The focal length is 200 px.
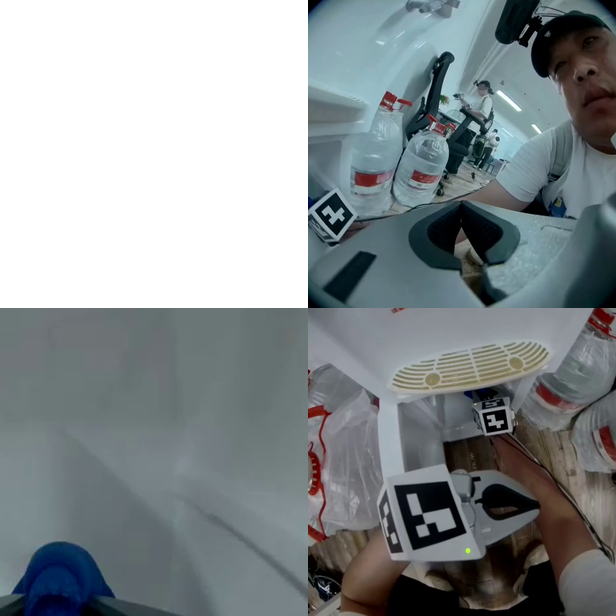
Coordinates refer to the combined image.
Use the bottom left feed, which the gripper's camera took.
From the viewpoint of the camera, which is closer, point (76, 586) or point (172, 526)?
point (76, 586)

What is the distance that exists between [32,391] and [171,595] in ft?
0.72

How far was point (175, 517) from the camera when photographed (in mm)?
172

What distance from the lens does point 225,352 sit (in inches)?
6.07

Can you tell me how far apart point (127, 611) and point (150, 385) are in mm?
144

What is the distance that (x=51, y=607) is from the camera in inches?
2.58

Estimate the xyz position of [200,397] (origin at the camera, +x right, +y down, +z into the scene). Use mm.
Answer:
(35, -46, 157)

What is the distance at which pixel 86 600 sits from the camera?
7.8cm

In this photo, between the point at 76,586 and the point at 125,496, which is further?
the point at 125,496

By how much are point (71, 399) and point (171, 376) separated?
0.08 m

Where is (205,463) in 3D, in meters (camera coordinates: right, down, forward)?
(0.039, 0.001, 0.163)

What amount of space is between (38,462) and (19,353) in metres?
0.10

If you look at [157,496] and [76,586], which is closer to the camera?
[76,586]

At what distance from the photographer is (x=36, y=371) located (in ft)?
0.47

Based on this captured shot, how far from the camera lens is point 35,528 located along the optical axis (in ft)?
0.49

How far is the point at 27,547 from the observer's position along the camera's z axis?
0.486 feet

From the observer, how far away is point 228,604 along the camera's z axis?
0.17 metres

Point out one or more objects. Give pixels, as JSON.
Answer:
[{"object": "cloth", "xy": [63, 579]}, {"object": "water dispenser cabinet", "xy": [76, 344]}]
